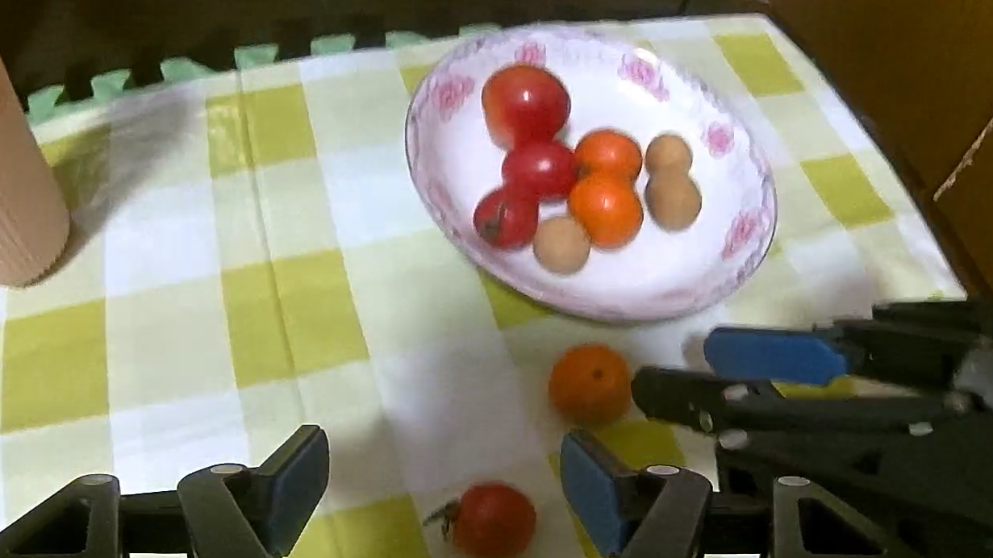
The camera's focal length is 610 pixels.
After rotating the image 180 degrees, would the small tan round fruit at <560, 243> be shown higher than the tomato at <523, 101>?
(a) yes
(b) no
a
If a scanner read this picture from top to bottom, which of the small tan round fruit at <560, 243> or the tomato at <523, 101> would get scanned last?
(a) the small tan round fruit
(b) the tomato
a
